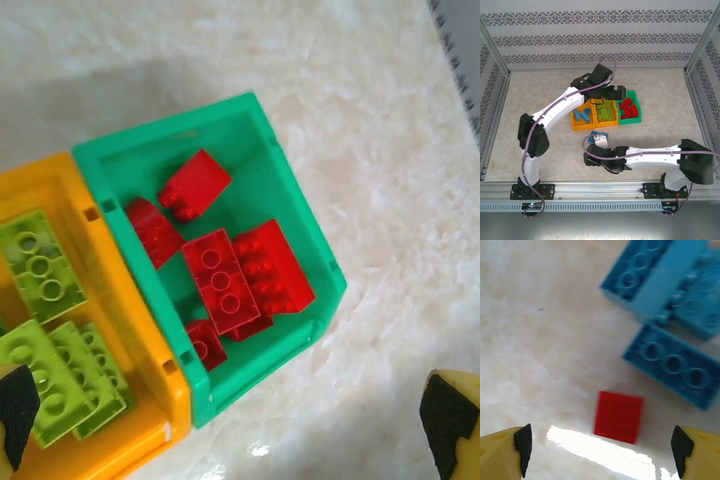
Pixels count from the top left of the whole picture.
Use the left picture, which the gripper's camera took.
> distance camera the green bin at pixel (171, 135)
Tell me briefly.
Approximately 8.8 in.
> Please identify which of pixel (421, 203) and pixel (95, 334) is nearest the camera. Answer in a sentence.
Pixel (95, 334) is closer to the camera.
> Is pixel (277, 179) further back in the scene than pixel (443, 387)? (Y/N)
Y.
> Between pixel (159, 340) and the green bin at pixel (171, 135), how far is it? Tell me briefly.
Straight line: 4.5 in.
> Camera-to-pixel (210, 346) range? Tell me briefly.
10.6 in from the camera.
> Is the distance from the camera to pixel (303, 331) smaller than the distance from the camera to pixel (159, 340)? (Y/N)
N.
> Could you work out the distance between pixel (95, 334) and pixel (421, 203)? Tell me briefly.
Approximately 13.7 in.
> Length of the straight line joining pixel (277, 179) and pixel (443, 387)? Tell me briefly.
Just about 7.2 in.
